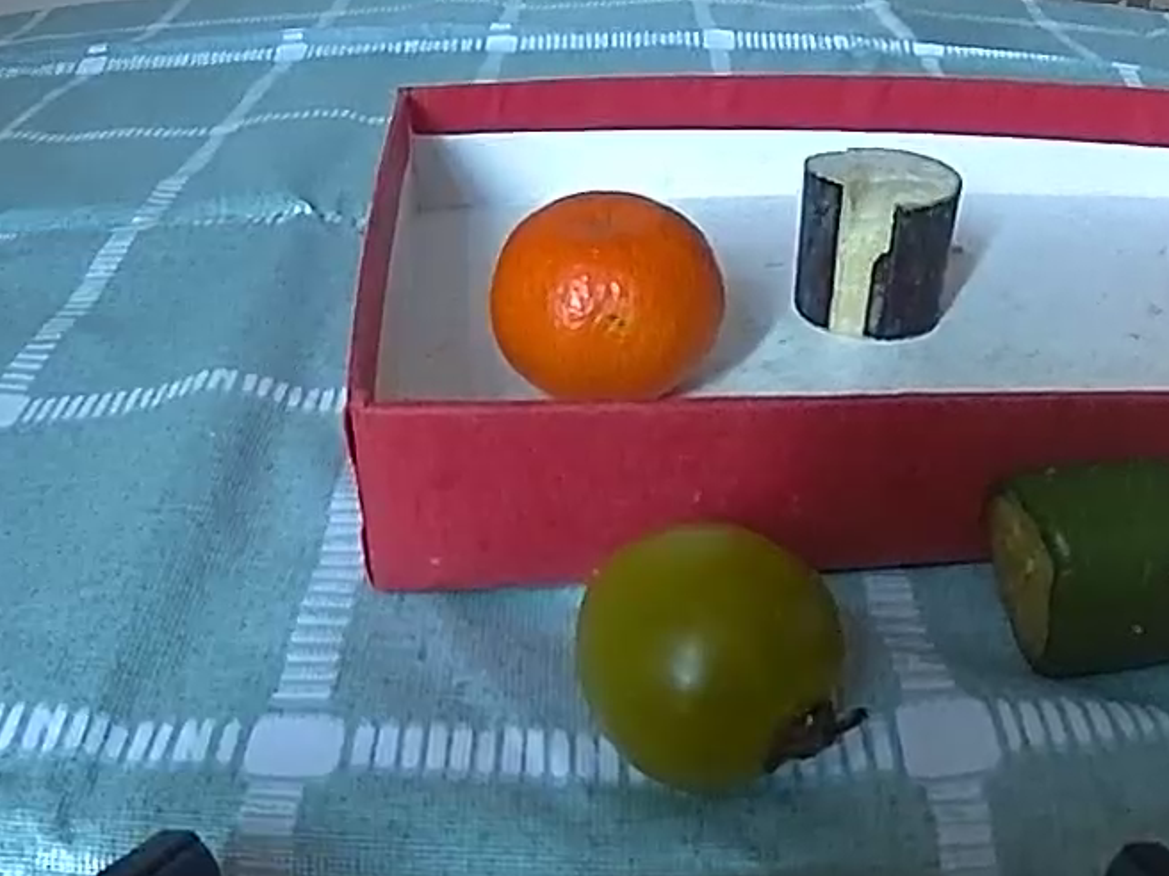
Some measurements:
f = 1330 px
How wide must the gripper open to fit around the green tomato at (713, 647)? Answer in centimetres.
3.3 cm
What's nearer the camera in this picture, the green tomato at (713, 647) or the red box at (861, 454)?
the green tomato
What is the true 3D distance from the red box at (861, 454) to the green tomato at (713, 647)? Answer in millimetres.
53 mm
